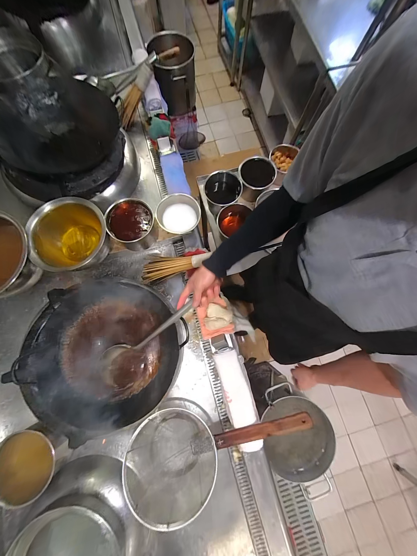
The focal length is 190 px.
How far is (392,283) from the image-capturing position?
0.219 m

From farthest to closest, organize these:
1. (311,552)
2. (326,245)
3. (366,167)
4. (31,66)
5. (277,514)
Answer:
(311,552)
(31,66)
(277,514)
(326,245)
(366,167)

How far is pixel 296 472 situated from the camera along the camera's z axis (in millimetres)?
782

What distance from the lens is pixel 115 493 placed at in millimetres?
606

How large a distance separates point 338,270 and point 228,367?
520mm

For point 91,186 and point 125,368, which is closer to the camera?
point 125,368

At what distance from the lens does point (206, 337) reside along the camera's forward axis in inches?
27.39

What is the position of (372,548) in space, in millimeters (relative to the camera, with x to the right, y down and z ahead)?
(1065, 1756, 1239)

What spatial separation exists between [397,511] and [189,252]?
86.91 inches

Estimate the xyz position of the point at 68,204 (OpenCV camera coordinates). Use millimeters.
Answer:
(-482, -254, 658)

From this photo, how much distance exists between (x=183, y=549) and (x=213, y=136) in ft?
7.990

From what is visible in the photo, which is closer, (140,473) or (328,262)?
(328,262)

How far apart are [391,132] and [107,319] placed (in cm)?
76.2

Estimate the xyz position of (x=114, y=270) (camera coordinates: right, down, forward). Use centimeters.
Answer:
(-40.1, -3.1, 81.3)

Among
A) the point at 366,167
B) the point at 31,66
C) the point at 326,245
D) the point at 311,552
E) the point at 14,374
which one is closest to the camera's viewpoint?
the point at 366,167

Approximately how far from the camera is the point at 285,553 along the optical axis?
0.604m

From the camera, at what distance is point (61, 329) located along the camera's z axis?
62.3 centimetres

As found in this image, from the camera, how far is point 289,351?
2.528ft

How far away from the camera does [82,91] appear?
765 mm

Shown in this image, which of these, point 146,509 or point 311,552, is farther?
point 311,552

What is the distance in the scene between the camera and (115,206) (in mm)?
688

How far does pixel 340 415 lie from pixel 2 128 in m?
2.391

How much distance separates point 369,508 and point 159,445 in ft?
5.435
